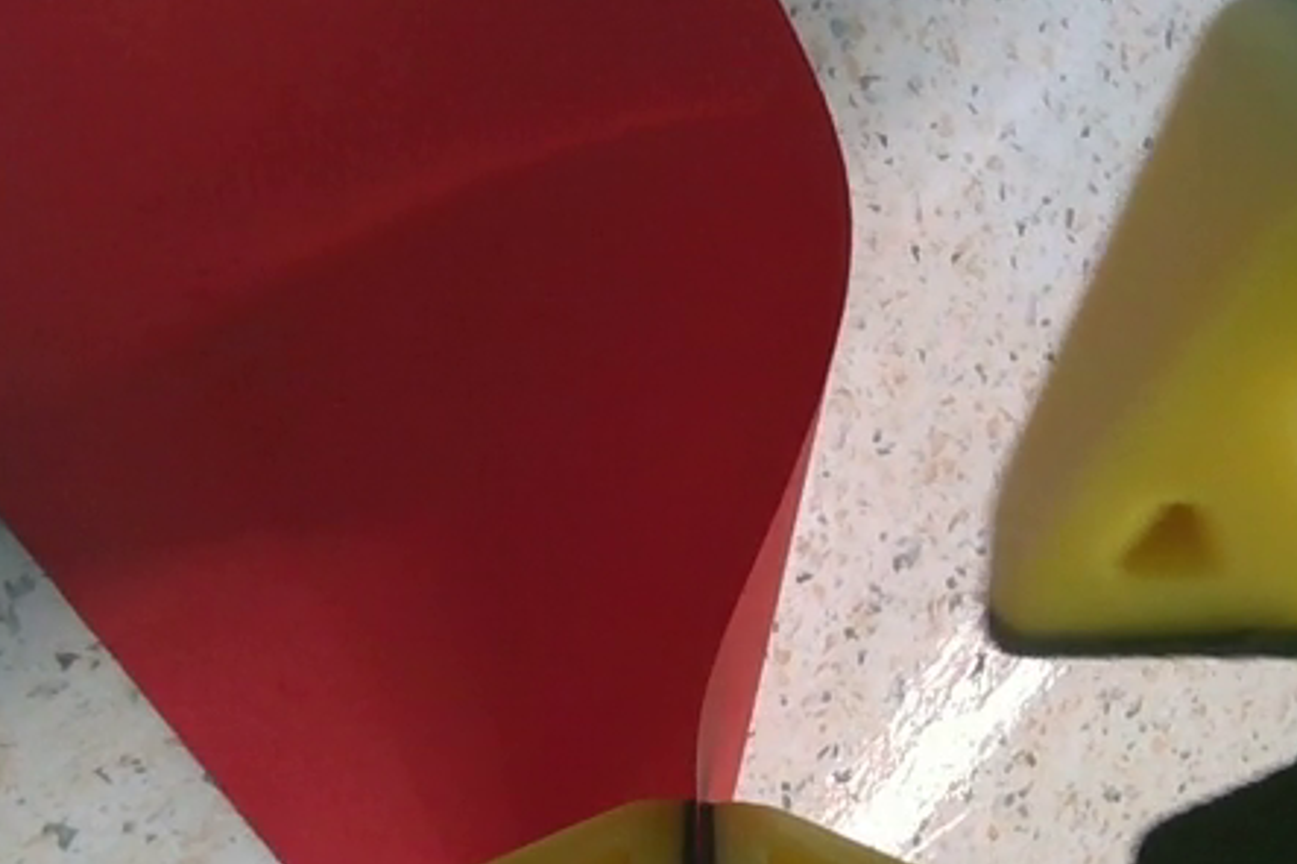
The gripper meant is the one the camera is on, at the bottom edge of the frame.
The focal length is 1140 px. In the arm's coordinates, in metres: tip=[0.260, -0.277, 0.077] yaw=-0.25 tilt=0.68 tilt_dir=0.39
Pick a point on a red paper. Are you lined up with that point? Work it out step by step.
Red paper: at (305, 147)
Where the gripper would land if lowered straight down: (450, 684)
Offset right in the image ≈ -0.016 m
Offset up in the image ≈ 0.064 m
Image right, in the arm's axes = (cos(yaw), sin(yaw)) = (cos(-0.25), sin(-0.25)) = (0.969, -0.247)
Image up, in the arm's axes = (-sin(yaw), cos(yaw)) = (0.247, 0.969)
Move = offset right * image right + offset up * image up = -0.016 * (0.969, -0.247) + 0.064 * (0.247, 0.969) = (0.000, 0.066) m
Goal = tip + move = (0.260, -0.277) + (0.000, 0.066) = (0.260, -0.211) m
Distance to move = sqrt(0.000^2 + 0.066^2) = 0.066 m
Lined up (within 0.02 m)? 0.066 >= 0.02, so no
